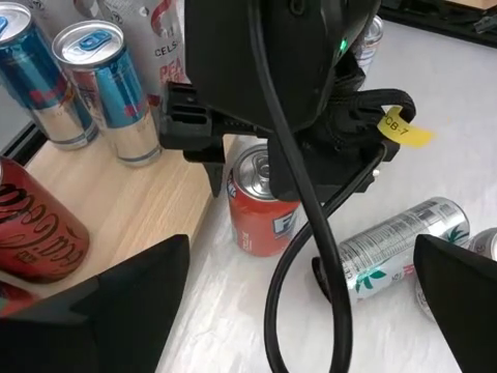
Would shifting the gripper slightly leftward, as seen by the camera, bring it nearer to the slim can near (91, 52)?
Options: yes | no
yes
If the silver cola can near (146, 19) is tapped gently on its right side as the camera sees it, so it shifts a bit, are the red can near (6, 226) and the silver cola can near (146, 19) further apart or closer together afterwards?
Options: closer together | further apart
closer together
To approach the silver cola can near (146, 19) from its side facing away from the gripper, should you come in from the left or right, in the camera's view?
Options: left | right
left
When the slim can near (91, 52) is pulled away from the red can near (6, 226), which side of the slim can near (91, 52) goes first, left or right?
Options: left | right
right
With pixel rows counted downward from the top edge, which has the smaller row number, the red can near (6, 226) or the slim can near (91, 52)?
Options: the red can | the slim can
the slim can
